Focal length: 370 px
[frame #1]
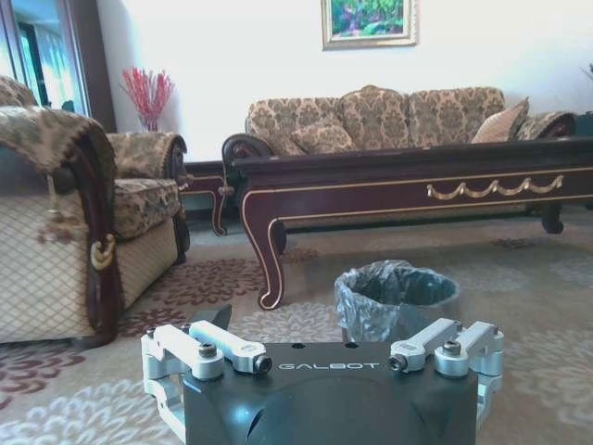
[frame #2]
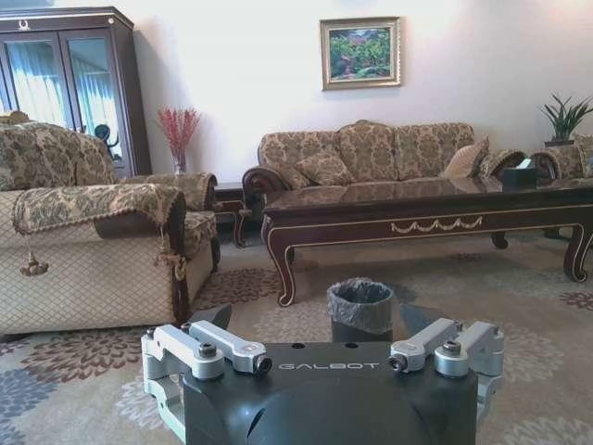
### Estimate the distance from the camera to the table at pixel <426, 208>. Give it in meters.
1.77

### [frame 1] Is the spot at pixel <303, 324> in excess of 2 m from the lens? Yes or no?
No.

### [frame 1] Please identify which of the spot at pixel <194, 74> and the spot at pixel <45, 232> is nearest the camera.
spot at pixel <45, 232>

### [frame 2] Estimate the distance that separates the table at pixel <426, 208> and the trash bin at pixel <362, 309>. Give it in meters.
0.82

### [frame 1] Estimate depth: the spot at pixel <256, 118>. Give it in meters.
2.82

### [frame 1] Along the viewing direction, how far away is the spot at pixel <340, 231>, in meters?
2.38

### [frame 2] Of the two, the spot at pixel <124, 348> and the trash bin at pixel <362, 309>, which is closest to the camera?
trash bin at pixel <362, 309>

